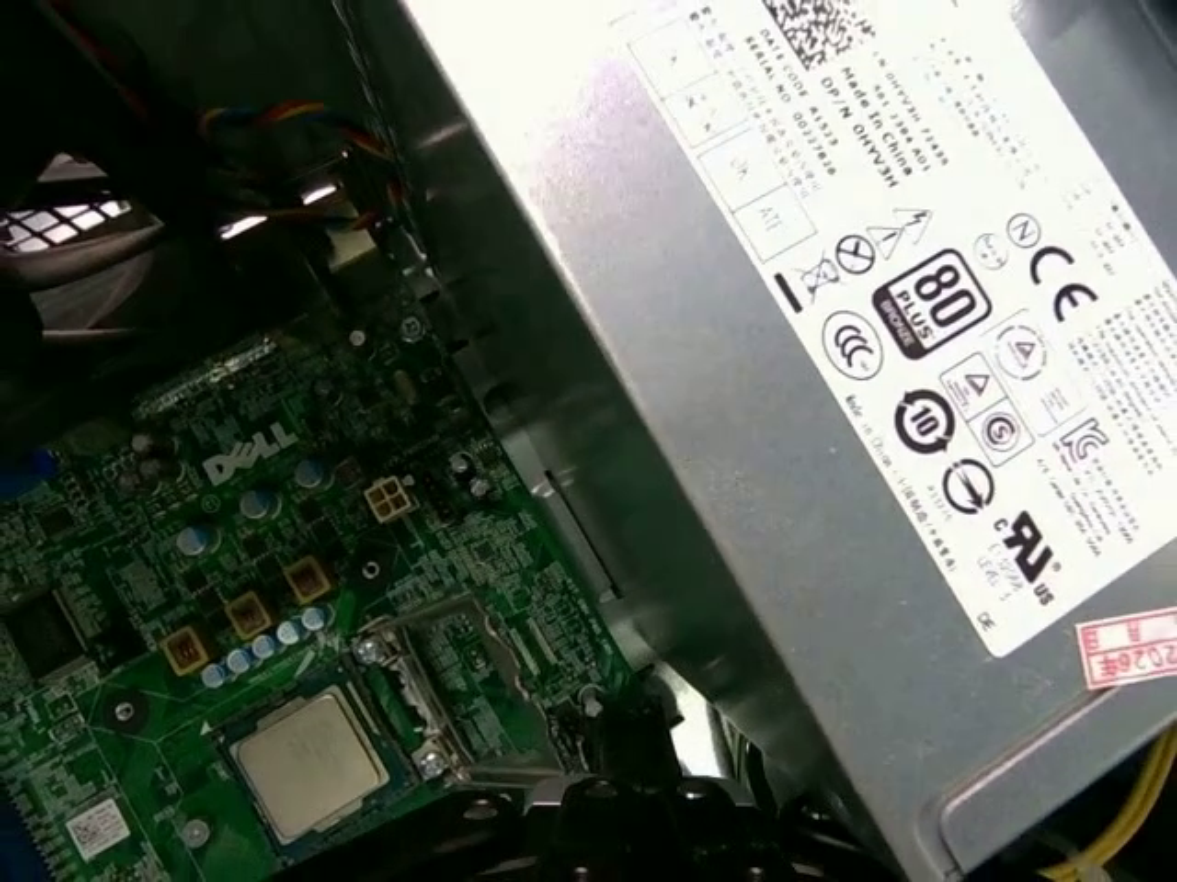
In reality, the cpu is 33 mm wide.
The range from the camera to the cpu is 194 mm.
